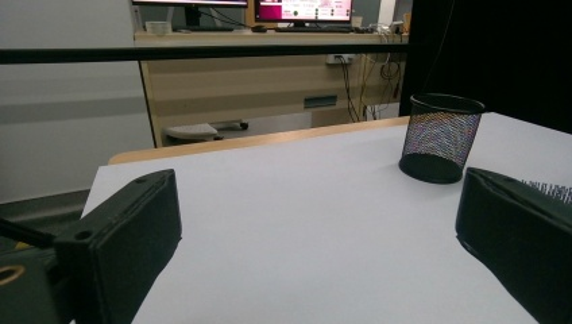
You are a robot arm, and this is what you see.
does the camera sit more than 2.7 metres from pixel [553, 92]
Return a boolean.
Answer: false
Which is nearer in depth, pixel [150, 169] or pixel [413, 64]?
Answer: pixel [150, 169]
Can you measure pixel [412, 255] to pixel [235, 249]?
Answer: about 0.158 metres
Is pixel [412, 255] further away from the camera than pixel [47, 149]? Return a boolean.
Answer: false
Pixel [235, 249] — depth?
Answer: about 0.263 metres
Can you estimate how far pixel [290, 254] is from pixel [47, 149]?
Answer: about 1.438 metres
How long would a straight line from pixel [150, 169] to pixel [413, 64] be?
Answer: about 1.438 metres
